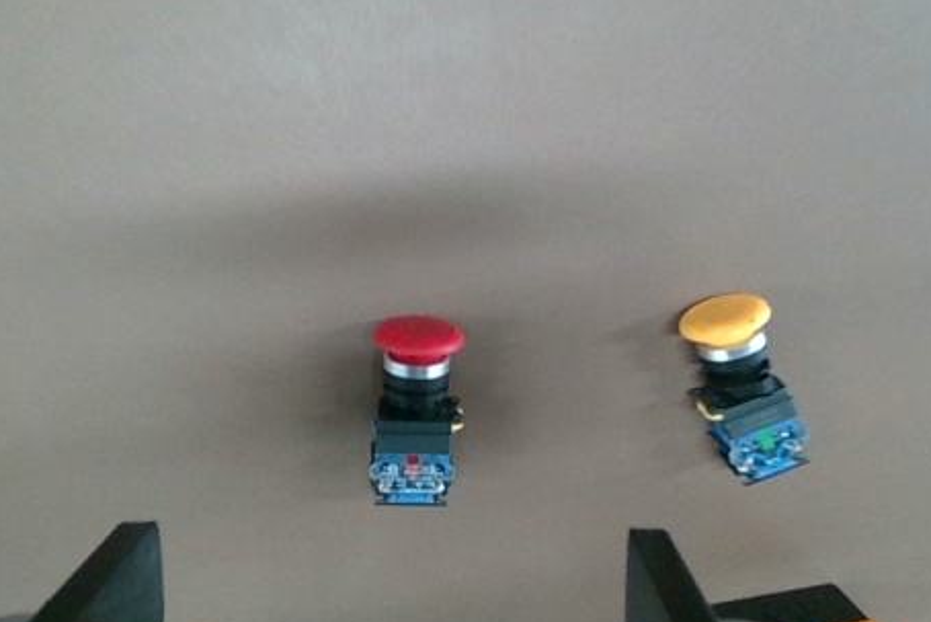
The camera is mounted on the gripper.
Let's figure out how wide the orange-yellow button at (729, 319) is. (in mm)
around 37 mm
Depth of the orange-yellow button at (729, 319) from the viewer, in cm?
around 34.6 cm
